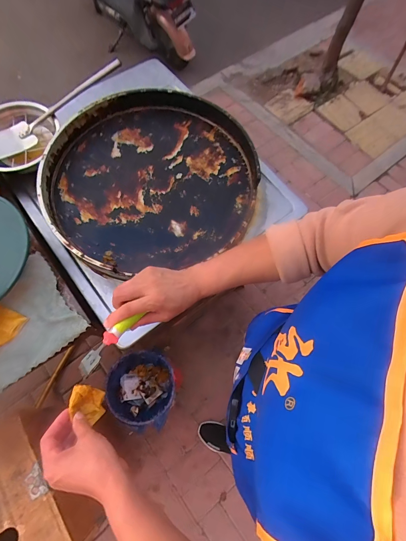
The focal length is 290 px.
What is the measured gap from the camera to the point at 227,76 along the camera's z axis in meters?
2.26

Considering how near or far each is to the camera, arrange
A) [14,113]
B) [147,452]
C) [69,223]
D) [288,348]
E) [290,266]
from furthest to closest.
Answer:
[147,452] → [14,113] → [69,223] → [290,266] → [288,348]

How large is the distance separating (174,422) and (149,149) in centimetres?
108.3

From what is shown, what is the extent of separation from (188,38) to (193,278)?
2465 mm

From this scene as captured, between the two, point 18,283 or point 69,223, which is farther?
point 69,223

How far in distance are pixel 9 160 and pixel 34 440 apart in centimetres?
71.5

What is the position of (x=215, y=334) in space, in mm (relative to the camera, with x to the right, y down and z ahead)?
(63, 307, 1389)

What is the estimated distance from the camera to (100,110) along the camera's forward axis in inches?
31.77

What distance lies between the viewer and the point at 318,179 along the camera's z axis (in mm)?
2146

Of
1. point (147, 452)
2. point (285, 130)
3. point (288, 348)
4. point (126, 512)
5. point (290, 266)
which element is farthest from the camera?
point (285, 130)

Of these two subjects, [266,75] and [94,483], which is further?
[266,75]

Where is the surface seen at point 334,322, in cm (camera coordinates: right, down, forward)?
(10.5, 4.2, 23.0)

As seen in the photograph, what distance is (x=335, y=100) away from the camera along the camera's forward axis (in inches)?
87.58

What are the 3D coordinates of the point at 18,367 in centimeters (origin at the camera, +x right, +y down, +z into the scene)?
(-38.0, 19.9, 59.2)

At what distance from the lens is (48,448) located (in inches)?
14.49

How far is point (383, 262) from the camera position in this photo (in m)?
0.21

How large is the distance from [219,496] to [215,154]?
4.068 feet

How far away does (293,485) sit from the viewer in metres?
0.19

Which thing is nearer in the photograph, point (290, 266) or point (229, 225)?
point (290, 266)

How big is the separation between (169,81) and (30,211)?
60.4 cm

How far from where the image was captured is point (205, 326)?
1390mm

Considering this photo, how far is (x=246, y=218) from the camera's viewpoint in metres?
0.75

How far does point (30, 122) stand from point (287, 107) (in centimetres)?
200.6
